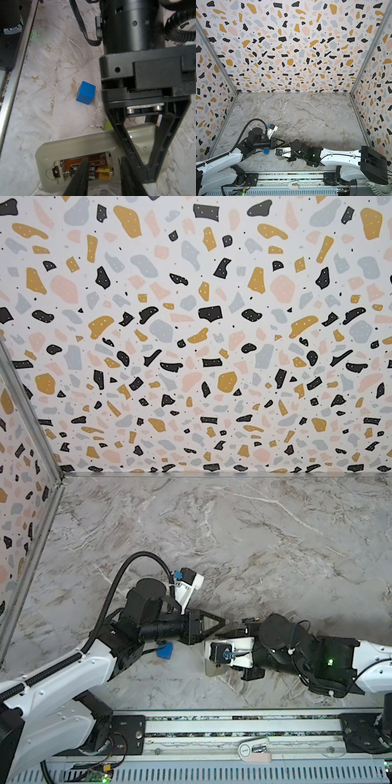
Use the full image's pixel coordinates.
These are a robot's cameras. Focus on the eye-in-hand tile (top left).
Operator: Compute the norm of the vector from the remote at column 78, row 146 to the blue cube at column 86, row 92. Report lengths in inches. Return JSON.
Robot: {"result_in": 5.0}
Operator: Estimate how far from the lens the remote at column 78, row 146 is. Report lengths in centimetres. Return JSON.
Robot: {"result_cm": 11.3}
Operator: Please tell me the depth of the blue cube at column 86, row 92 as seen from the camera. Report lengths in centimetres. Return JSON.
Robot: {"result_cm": 22.7}
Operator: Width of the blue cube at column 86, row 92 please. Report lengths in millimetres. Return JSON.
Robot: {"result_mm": 33}
